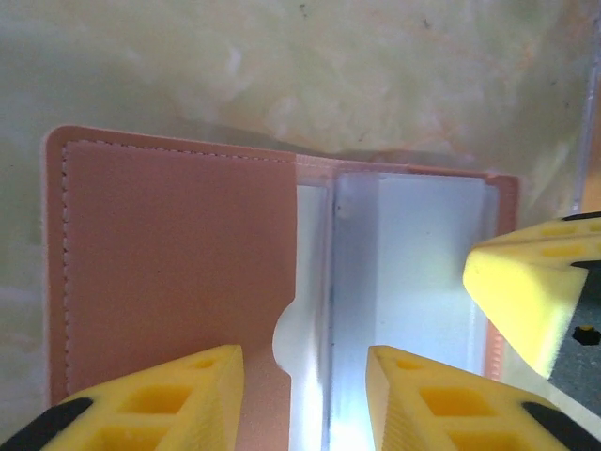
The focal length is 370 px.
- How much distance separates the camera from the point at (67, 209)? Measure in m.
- ~0.075 m
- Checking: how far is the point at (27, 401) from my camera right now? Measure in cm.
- ~8.3 cm
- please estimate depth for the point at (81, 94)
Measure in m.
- ~0.083 m
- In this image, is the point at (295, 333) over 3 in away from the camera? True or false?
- true
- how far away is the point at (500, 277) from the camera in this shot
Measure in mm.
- ~115 mm
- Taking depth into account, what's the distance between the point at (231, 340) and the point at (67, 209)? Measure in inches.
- ~1.9 in
